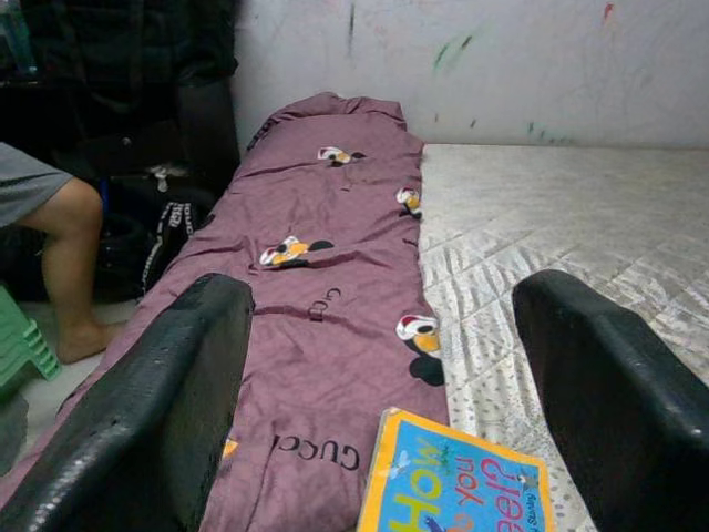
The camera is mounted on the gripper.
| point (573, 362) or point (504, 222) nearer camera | Point (573, 362). |
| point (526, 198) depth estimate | 107.1 cm. |
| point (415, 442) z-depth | 48.7 cm. |
